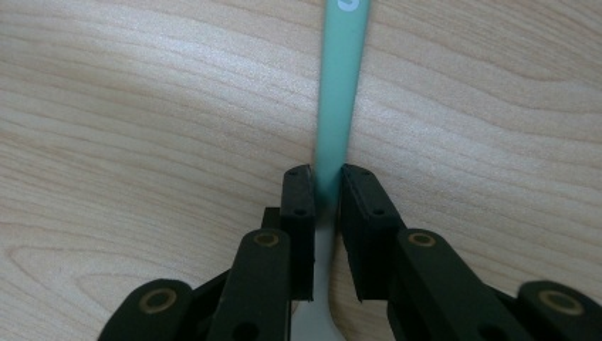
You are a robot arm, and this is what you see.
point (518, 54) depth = 4.2 inches
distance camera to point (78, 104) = 4.4 inches
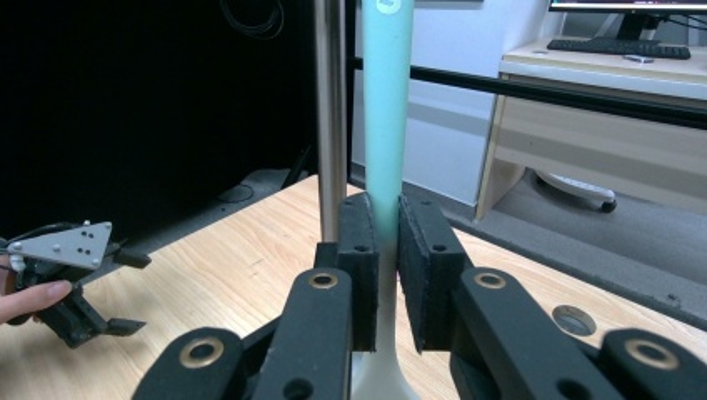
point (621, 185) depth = 50.7 inches
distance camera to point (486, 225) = 66.9 inches
